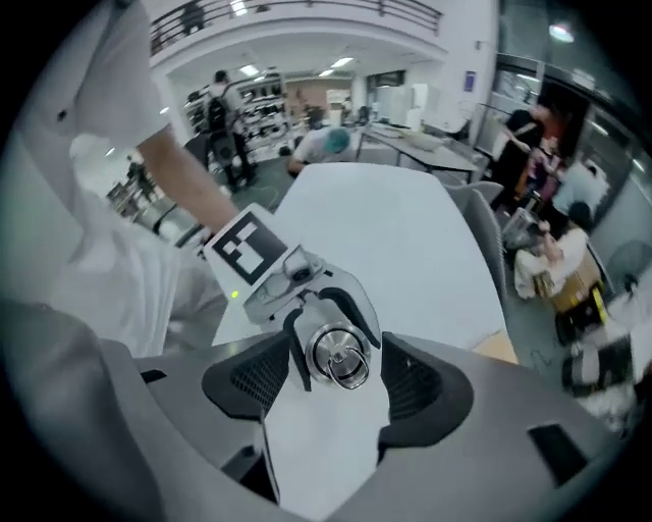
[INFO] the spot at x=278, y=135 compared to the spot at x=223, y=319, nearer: the spot at x=223, y=319
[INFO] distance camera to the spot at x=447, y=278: 12.1 in
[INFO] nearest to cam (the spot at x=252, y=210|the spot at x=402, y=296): the spot at x=252, y=210
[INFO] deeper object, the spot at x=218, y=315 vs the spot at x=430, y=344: the spot at x=218, y=315
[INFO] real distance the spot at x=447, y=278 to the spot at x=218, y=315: 23.2 in
